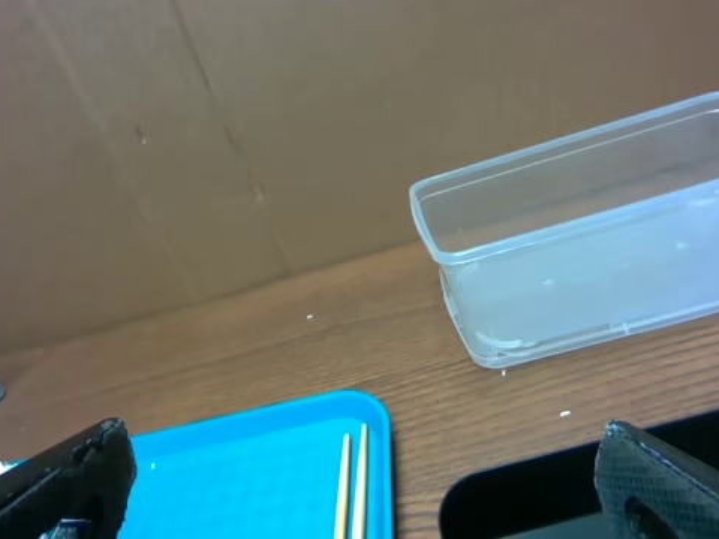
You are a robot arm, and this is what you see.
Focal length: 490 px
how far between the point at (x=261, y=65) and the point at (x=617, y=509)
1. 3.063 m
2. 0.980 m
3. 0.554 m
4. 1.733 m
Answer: 3.
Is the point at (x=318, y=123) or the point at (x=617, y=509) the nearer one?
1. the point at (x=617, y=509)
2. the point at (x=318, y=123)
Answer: 1.
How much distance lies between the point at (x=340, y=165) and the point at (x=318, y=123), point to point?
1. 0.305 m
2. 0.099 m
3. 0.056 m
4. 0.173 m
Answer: 3.
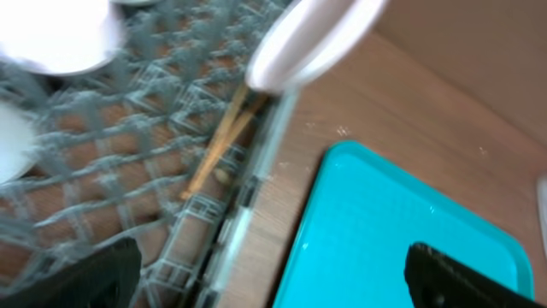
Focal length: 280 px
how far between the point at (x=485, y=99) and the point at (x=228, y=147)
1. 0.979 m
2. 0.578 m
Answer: 2.
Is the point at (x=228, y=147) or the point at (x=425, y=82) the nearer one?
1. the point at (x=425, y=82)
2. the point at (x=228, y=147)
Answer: 2.
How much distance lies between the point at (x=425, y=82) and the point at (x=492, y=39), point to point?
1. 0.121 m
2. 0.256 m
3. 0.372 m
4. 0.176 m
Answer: 1.
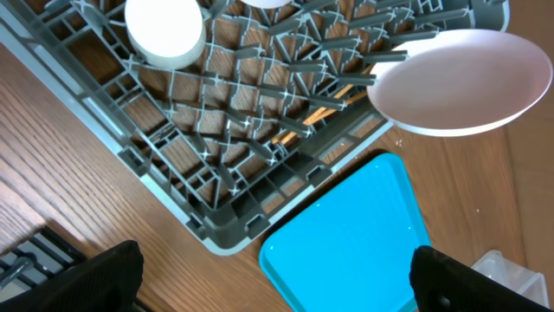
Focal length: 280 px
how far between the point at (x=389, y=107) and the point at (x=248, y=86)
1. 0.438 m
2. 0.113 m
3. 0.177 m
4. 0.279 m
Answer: 3.
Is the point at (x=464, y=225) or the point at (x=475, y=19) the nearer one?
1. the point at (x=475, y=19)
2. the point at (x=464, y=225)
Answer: 1.
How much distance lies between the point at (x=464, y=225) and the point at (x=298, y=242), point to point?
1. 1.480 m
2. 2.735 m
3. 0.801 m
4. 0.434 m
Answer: 4.
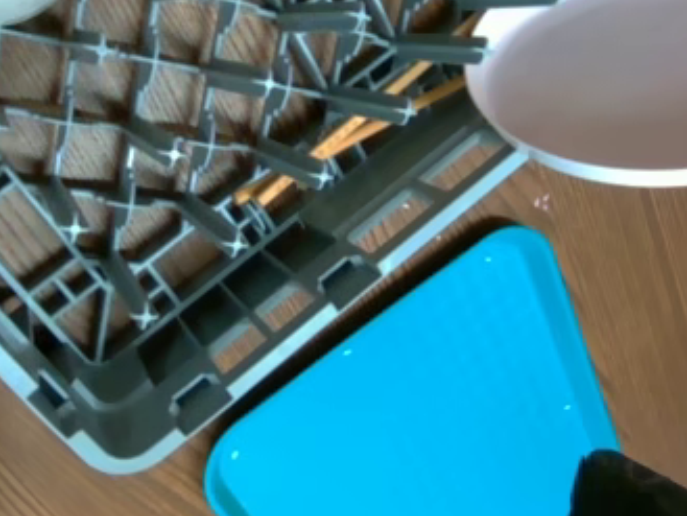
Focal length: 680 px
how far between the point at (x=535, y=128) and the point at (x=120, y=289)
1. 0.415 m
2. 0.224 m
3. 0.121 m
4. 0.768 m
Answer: 2.
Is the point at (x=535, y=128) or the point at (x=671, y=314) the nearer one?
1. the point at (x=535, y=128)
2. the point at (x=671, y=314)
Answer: 1.
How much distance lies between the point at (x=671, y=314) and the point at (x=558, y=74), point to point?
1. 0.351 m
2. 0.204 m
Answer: 1.
